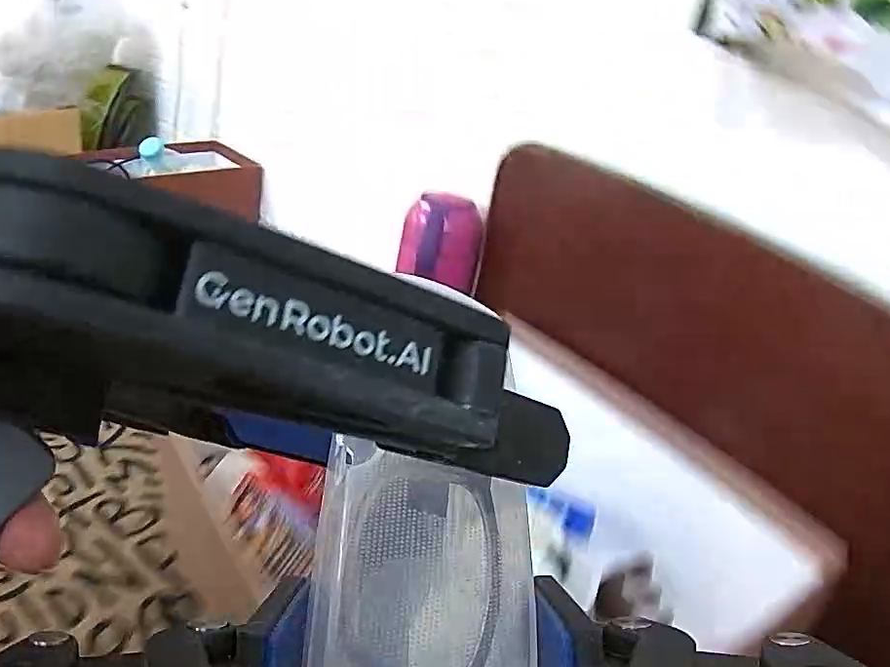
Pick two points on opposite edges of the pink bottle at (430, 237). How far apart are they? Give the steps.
True span ≈ 6.4 cm
Opposite edges: (402, 232), (481, 248)
Span in the image = √((481 − 402)² + (248 − 232)²) = 81 px
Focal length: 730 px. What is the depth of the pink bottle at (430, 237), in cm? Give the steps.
Distance = focal length × true span ÷ span in the image = 730 × 6.4 ÷ 81 = 57.7 cm
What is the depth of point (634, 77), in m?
0.433
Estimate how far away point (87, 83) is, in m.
1.219
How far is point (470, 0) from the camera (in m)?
0.544
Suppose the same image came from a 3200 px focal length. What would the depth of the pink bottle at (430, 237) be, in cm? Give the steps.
Distance = focal length × true span ÷ span in the image = 3200 × 6.4 ÷ 81 = 252.8 cm
